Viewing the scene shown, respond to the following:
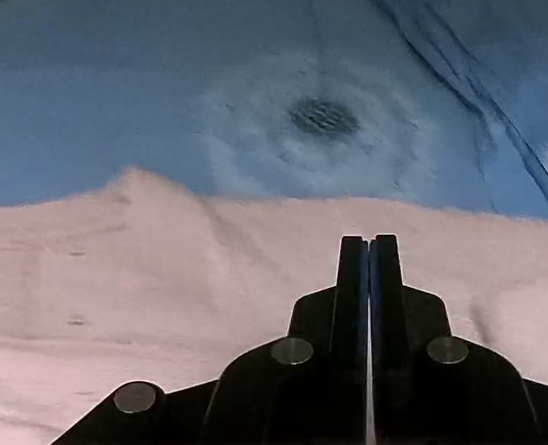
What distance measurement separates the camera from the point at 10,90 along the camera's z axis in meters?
0.349

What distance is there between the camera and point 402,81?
409 millimetres

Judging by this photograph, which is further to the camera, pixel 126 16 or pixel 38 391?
pixel 126 16

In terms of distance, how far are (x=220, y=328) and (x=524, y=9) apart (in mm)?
397

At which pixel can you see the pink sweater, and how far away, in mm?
(140, 309), 254 mm

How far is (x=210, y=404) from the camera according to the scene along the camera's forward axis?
0.075m

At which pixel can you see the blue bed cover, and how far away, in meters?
(42,56), 0.380 meters

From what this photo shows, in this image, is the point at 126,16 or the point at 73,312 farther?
the point at 126,16

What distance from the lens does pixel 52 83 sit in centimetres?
35.9

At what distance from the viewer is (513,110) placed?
1.156 feet

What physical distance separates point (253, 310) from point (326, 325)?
0.174 meters

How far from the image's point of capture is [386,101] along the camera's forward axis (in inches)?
15.32

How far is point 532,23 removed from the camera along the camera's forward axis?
0.390 m

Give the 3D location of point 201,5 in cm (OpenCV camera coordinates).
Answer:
(-7.6, -20.7, 45.5)

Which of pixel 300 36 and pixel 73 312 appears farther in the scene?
pixel 300 36

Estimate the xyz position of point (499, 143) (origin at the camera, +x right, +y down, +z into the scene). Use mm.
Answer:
(169, -56, 348)

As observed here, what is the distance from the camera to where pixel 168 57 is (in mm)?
399

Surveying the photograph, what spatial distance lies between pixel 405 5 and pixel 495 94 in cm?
16.3
